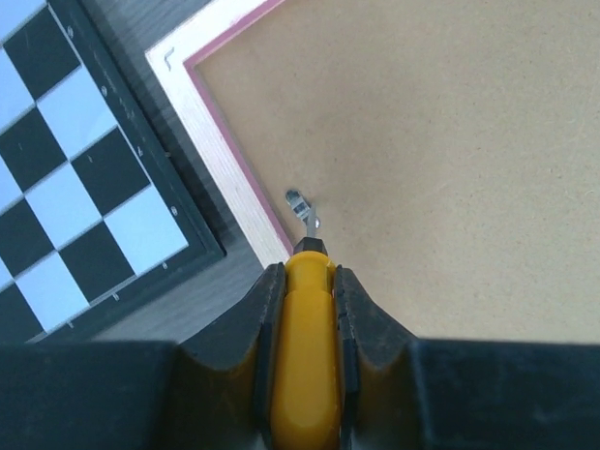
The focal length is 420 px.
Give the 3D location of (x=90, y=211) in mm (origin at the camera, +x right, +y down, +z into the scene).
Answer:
(-111, -7, 226)

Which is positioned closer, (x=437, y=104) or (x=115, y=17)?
(x=437, y=104)

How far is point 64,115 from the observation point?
222mm

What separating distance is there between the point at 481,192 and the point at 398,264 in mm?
51

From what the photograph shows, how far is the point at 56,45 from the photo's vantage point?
0.717ft

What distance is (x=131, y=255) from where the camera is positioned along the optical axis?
22.3 cm

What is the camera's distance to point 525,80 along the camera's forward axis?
17.9cm

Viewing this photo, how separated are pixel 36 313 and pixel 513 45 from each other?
0.283 meters

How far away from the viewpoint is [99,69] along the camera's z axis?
0.704ft

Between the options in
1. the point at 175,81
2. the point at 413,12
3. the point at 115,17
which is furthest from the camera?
the point at 115,17

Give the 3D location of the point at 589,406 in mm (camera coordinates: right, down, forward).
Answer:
(22, 14, 31)

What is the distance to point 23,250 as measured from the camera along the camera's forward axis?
23.9 cm

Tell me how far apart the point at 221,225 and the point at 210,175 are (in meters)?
0.028

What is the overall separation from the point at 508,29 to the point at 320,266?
0.138 m

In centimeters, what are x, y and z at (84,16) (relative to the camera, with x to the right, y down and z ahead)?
(-10.9, -10.5, 21.4)

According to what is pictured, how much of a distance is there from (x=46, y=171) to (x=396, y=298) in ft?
0.645

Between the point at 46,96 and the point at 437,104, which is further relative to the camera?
the point at 46,96

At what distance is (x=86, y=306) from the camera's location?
9.21 inches

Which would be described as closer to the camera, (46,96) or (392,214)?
(392,214)

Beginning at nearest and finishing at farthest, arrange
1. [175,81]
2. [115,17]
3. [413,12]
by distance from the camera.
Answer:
[413,12]
[175,81]
[115,17]

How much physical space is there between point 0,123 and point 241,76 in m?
0.138

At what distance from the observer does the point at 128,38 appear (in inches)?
9.08

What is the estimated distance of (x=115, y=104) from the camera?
0.215m
